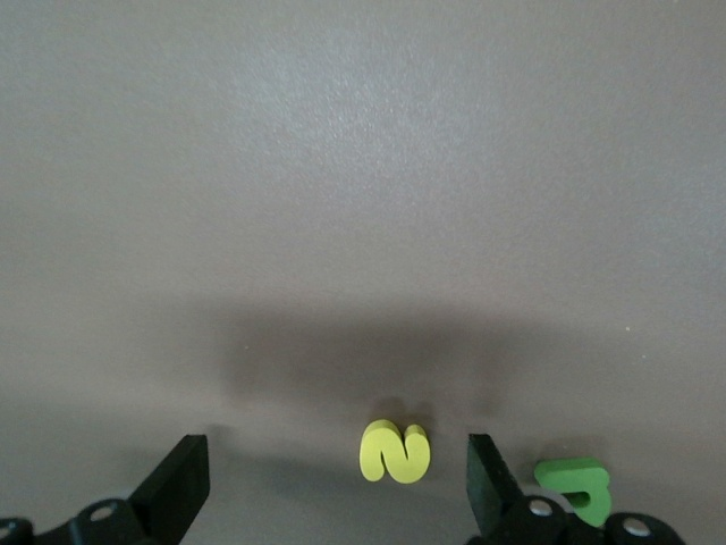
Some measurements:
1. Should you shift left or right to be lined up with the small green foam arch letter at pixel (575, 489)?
Right
